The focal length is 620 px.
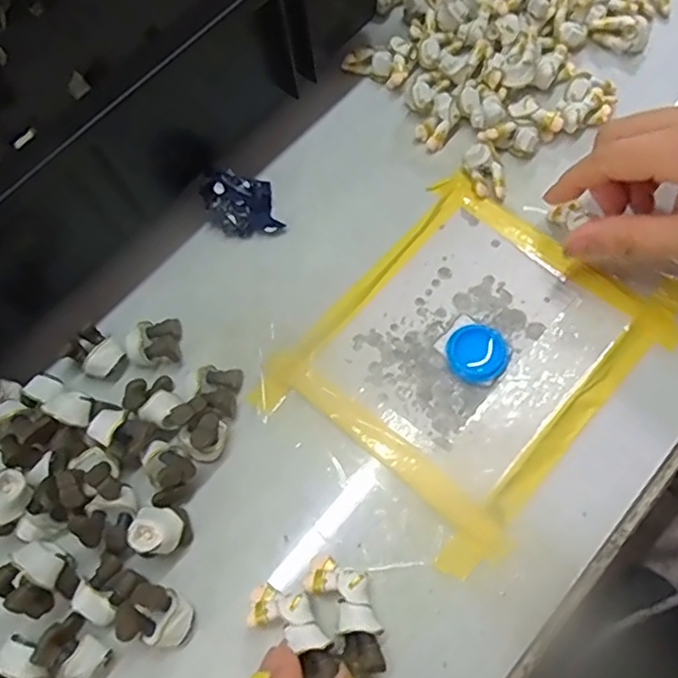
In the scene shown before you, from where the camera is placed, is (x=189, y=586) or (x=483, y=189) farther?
(x=483, y=189)

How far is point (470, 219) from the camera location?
1.117 ft

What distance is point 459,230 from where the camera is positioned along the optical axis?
13.35 inches

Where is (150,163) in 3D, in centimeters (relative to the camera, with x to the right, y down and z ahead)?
(-11.1, -10.3, 36.6)

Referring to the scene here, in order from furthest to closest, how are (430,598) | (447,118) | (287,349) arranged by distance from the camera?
(447,118)
(287,349)
(430,598)

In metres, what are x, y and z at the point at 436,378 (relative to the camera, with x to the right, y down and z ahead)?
(0.048, 0.019, 0.309)

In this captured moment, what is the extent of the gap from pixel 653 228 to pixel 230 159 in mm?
235

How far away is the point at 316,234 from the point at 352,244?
0.022 metres

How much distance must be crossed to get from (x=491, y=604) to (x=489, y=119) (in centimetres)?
25.4

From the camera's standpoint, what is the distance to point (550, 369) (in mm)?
303

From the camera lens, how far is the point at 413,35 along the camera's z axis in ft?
1.297

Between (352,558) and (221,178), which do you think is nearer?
(352,558)

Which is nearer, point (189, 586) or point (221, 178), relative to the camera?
point (189, 586)

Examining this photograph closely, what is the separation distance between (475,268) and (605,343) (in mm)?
75

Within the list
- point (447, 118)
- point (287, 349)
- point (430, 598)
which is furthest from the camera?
point (447, 118)

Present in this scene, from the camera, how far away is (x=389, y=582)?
0.277m

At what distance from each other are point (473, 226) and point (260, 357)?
0.135m

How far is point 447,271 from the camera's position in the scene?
13.03 inches

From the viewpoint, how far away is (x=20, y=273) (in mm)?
344

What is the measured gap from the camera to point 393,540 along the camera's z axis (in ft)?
0.933

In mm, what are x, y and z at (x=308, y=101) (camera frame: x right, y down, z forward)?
(-19, -148, 388)

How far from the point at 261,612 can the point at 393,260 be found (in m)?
0.185

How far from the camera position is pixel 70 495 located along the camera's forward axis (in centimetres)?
28.1
